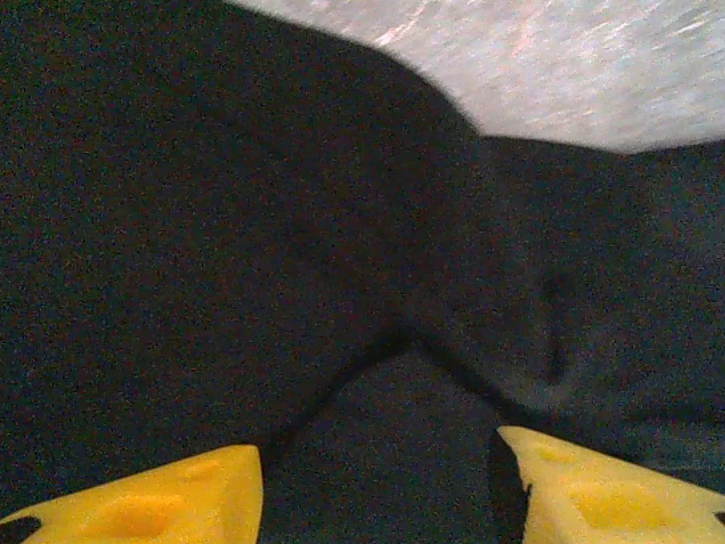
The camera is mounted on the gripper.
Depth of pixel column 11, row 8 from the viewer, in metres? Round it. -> 0.12 metres
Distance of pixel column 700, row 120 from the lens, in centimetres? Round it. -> 16 centimetres
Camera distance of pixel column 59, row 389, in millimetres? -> 141 millimetres
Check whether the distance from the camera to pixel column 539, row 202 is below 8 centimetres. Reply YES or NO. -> NO
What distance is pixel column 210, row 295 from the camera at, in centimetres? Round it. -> 14 centimetres
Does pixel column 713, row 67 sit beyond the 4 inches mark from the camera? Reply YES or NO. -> YES
